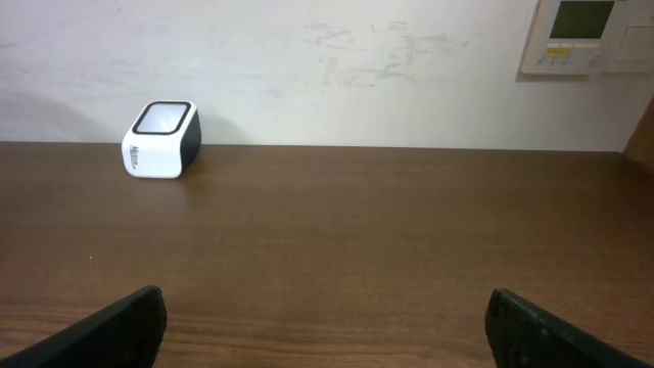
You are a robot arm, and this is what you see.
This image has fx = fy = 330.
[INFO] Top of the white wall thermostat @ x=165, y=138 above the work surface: 8.7 cm
